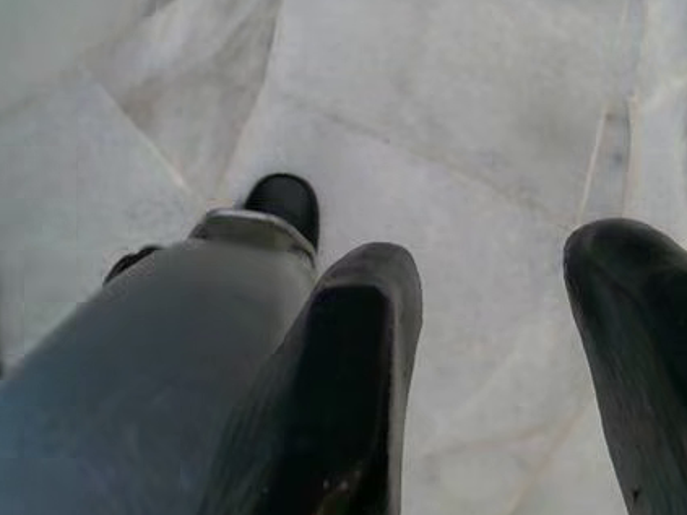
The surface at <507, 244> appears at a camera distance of 626 mm.
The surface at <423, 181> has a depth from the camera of 611 mm.
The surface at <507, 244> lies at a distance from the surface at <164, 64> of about 358 mm.
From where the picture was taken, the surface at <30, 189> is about 602 mm away.
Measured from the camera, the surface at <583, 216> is 624 mm away.
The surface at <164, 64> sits 584 mm from the camera.
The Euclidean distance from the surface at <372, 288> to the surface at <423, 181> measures 549 mm.
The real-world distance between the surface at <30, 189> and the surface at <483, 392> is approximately 466 mm.
